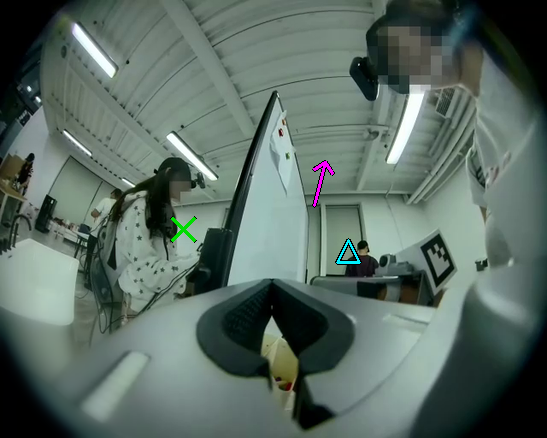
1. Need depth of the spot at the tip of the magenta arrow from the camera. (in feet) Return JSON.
{"estimate_ft": 6.3}
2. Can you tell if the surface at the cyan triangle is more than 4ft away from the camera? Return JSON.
{"estimate": true}
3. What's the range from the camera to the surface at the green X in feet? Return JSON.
{"estimate_ft": 10.5}
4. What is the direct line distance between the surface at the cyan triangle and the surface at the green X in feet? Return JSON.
{"estimate_ft": 13.3}
